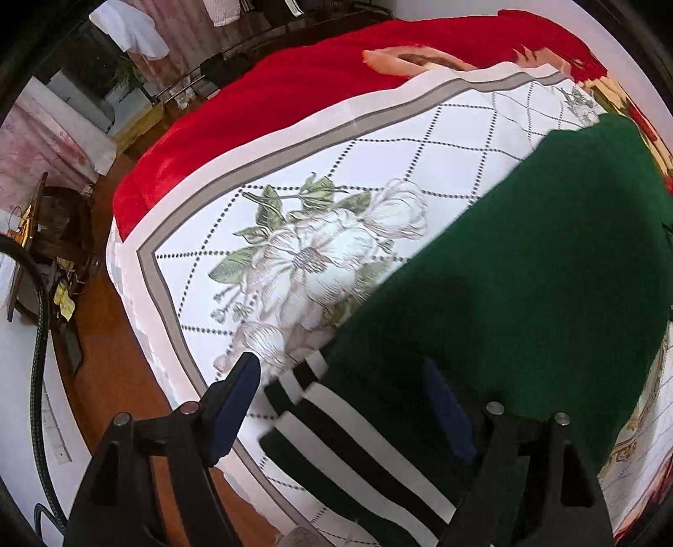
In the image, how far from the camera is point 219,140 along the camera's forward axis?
0.204 m

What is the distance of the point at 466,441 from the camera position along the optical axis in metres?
0.062

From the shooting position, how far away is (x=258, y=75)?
0.223 m

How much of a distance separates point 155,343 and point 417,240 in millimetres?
232

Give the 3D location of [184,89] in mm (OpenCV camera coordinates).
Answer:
(-748, -957, 829)

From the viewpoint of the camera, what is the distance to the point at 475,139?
0.615 feet

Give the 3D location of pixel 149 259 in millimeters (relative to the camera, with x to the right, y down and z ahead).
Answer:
(-170, -23, 191)

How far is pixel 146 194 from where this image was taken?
0.198m

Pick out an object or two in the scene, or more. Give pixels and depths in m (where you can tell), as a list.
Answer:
- red blanket [261,106]: 0.210 m
- floral bed sheet [337,177]: 0.192 m
- dark green garment [525,270]
- black cable [41,362]

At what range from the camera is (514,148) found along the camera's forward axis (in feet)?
0.596

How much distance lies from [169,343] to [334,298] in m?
0.144

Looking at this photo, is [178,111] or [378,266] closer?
[378,266]

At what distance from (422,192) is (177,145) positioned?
24.1 centimetres

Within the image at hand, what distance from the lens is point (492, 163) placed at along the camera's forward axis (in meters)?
0.181

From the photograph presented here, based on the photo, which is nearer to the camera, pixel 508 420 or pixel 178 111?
pixel 508 420

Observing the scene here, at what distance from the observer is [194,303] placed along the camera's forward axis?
0.602ft

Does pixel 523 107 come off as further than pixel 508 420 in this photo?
Yes

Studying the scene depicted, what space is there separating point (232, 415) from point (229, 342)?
104 millimetres
